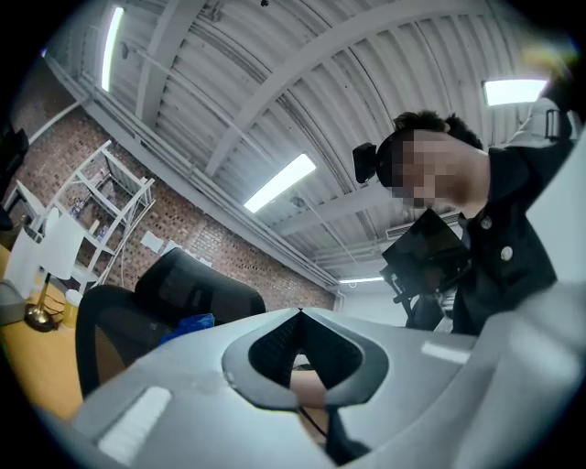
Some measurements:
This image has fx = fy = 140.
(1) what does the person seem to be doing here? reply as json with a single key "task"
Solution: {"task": "leaning over and looking down while working with a gripper"}
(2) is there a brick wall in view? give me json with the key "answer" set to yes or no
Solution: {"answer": "yes"}
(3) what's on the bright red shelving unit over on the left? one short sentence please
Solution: the shelving unit on the left is white, not red, and it holds some small items that are hard to make out.
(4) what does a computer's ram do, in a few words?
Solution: temporarily holds data in use
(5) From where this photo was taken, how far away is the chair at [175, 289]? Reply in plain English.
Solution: Depth: 0.2m.
